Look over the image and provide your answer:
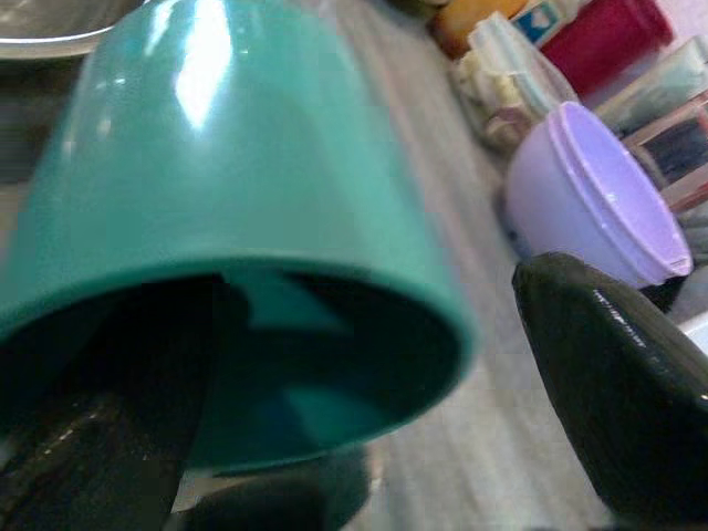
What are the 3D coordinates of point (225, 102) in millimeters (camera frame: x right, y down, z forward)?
(-20, -25, 68)

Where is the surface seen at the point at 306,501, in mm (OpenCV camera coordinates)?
(-13, 67, 124)

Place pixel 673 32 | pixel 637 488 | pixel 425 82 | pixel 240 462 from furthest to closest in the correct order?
pixel 673 32
pixel 425 82
pixel 240 462
pixel 637 488

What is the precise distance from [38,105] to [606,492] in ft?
0.539

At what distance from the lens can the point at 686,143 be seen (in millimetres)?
360

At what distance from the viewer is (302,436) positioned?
111 mm

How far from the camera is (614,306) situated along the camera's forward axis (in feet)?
0.224

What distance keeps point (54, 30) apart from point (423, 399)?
146 millimetres

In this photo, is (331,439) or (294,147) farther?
(331,439)

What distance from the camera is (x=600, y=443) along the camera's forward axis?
0.230ft

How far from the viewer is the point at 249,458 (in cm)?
10.7

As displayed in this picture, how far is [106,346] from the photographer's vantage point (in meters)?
0.063

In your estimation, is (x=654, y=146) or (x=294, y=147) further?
(x=654, y=146)

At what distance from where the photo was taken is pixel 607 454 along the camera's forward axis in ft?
0.225

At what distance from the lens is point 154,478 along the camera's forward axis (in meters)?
0.064

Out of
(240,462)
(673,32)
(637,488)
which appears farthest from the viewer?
(673,32)

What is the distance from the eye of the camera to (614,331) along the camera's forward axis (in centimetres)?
6.6

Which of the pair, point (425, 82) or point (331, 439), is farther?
point (425, 82)

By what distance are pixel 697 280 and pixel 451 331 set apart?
0.457m

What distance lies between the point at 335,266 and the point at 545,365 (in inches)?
2.17

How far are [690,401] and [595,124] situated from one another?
34.6 cm

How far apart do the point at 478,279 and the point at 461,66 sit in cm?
21.7

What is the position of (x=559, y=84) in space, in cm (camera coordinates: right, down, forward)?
(19.2, -16.7, 40.9)
